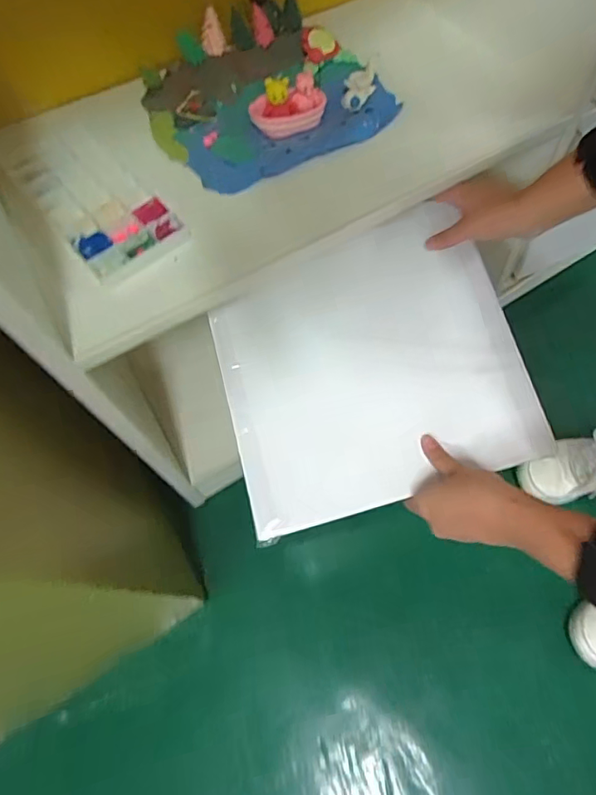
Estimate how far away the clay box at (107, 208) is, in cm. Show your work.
Edge pixels: (37, 141), (152, 263)
True span ≈ 16.2 cm
Span in the image = √((152 − 37)² + (263 − 141)²) = 168 px
Focal length ≈ 520 px
Distance = focal length × true span ÷ span in the image = 520 × 16.2 ÷ 168 = 50.1 cm
